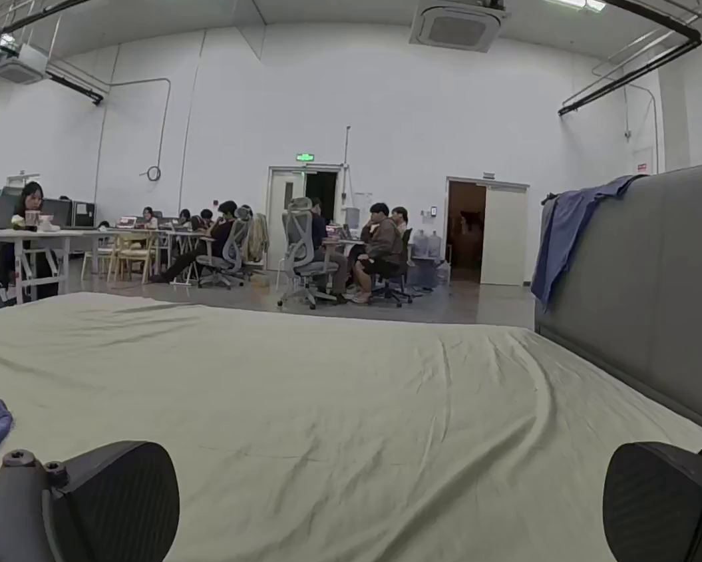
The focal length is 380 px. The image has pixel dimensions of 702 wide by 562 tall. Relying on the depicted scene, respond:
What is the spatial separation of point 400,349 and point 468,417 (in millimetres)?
428

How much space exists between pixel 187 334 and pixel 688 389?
49.86 inches

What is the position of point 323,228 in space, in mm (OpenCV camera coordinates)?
(-316, -594, 4290)

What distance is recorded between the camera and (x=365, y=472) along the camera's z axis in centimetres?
47.4

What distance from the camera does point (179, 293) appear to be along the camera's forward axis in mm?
4512

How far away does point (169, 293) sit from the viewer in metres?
4.481

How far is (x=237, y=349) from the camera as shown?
3.189 ft

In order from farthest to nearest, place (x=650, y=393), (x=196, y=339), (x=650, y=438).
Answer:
(x=196, y=339), (x=650, y=393), (x=650, y=438)

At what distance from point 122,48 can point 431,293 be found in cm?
934.1

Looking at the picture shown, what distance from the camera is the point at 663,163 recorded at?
5.379 meters

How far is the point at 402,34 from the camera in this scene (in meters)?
6.789

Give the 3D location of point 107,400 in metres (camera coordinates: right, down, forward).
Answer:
(-0.451, 0.222, 0.590)

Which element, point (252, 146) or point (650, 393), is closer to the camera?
point (650, 393)

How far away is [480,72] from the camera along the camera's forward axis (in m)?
6.748

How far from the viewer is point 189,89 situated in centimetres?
725.0

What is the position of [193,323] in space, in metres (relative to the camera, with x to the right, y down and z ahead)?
(-0.528, 0.144, 1.200)

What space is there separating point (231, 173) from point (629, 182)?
24.917ft

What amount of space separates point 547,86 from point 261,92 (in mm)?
6136

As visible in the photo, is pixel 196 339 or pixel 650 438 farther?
pixel 196 339

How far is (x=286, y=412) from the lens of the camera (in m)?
0.644

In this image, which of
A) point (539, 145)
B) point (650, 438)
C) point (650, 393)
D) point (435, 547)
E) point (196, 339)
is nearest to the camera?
point (435, 547)

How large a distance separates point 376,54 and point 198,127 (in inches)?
160.67

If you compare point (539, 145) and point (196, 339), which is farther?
point (539, 145)
